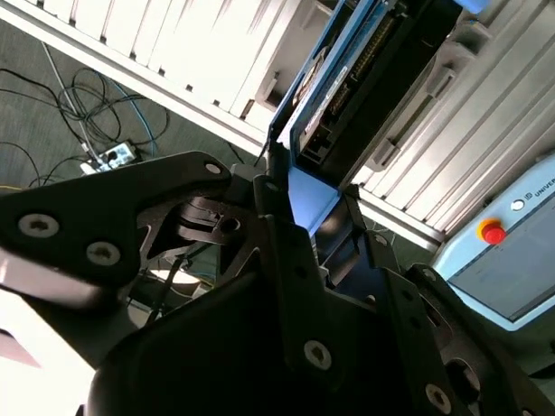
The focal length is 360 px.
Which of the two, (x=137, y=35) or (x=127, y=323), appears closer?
(x=127, y=323)

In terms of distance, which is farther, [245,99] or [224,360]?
[245,99]

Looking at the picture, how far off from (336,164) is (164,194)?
70 millimetres

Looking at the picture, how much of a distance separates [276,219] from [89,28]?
1.560 feet

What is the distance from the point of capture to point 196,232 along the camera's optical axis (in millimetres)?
107

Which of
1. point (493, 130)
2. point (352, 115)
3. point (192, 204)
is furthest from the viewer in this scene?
point (493, 130)

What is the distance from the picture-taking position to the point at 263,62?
45.2 cm

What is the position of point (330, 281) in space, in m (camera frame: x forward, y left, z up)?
(0.127, -0.019, -0.026)

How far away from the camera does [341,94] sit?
0.428 feet

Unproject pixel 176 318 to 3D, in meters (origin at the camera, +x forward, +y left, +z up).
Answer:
(0.067, 0.019, -0.021)

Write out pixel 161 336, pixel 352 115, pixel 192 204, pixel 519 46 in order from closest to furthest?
pixel 161 336 → pixel 192 204 → pixel 352 115 → pixel 519 46

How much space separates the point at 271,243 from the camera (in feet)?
0.288

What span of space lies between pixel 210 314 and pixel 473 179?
1.765 feet

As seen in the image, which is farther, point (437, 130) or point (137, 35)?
point (437, 130)

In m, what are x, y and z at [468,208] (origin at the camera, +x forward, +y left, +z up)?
(0.538, -0.291, -0.001)

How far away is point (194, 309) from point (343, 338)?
30mm

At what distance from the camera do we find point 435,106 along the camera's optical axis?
465 mm

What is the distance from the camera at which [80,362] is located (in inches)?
2.38

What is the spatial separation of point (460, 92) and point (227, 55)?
30.4 cm

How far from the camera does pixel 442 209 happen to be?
54.0 centimetres

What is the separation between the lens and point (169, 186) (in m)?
0.093

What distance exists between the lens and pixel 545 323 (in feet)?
5.798

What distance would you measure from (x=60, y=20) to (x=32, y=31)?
41 millimetres
